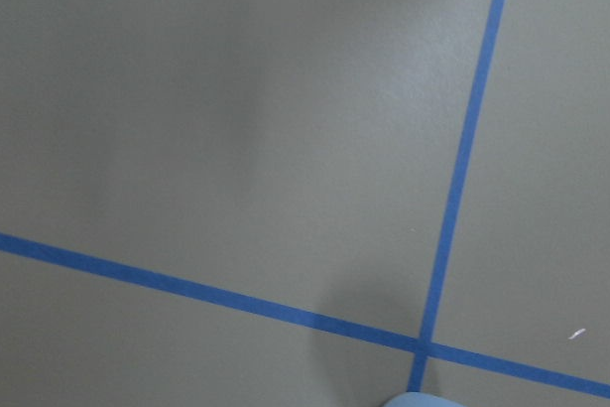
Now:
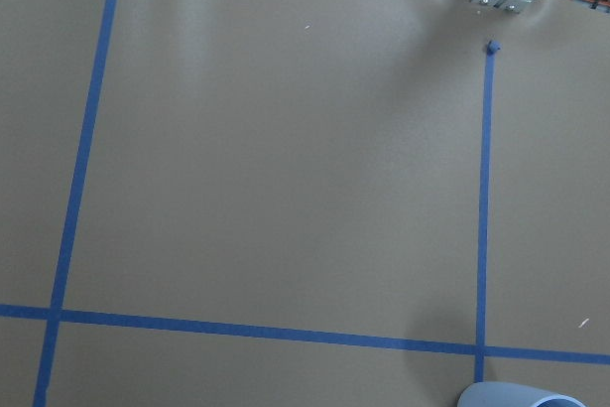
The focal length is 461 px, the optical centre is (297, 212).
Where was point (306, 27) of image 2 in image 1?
out of view
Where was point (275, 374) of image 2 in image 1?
[109, 332]
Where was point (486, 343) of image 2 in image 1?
[434, 339]
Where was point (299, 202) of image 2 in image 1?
[193, 88]
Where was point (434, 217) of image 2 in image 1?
[392, 150]
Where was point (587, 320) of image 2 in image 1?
[582, 331]
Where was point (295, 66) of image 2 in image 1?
out of view
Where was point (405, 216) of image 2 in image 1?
[349, 140]
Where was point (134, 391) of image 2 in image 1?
out of view
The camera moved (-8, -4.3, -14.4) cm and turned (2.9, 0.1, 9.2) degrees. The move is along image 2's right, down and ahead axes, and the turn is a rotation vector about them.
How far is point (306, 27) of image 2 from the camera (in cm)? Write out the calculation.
Match in image 1: out of view, so can't triangulate
Estimated depth ≈ 47.1 cm
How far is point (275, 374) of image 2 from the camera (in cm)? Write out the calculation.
Match in image 1: (109, 332)
Lens distortion: small
Without the rotation = (109, 332) rotated by (-2.9, -0.1, -9.2) degrees = (129, 387)
Parallax in x = 129 − 275 = -146 px
Pixels from centre = 129 − 297 = -168 px
Depth = (focal length × move right − pixels from centre × move ahead) ÷ parallax = (461 × (-8) − (-168) × (-14.4)) ÷ (-146) = (-3688 − 2419.2) ÷ (-146) = -6107.2 ÷ (-146) = 41.8 cm
